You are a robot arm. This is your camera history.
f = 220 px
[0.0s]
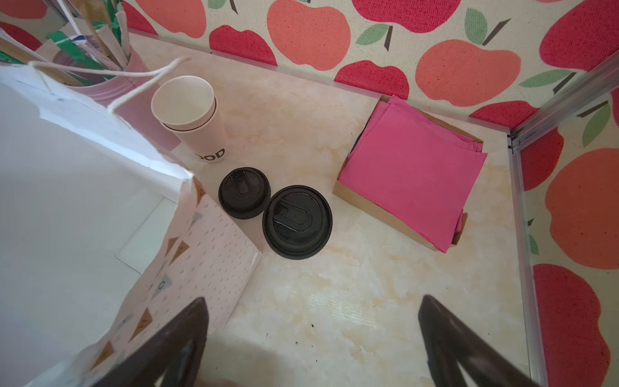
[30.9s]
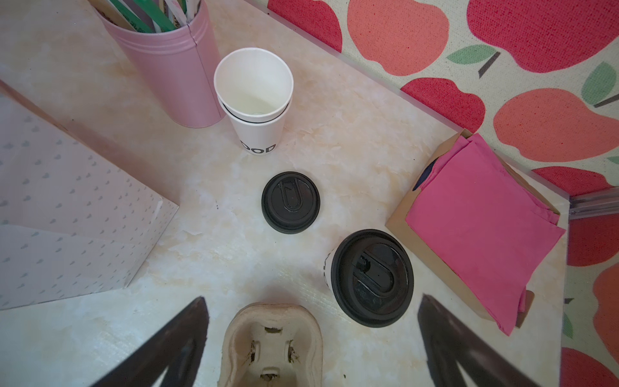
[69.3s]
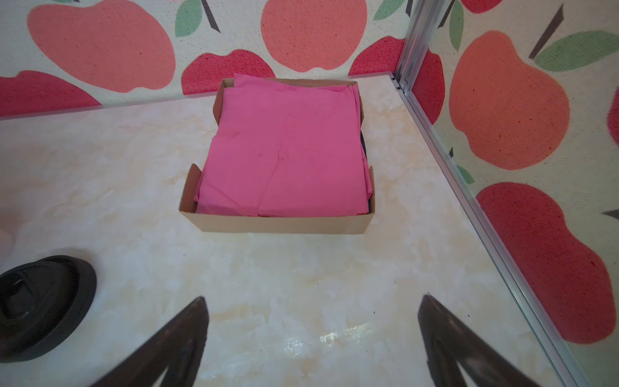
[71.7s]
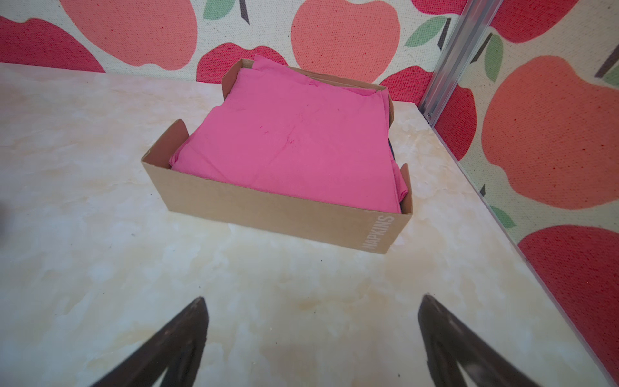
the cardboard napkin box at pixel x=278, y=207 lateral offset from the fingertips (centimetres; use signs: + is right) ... -2.4
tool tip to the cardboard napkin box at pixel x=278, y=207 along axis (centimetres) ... 7.8
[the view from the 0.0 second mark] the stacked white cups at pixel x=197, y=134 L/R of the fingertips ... left
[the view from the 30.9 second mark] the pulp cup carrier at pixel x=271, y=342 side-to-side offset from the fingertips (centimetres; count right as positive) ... -4.9
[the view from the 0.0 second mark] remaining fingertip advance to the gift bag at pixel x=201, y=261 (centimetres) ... 7.2
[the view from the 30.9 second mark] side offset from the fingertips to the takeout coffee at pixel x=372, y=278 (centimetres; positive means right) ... 6.0
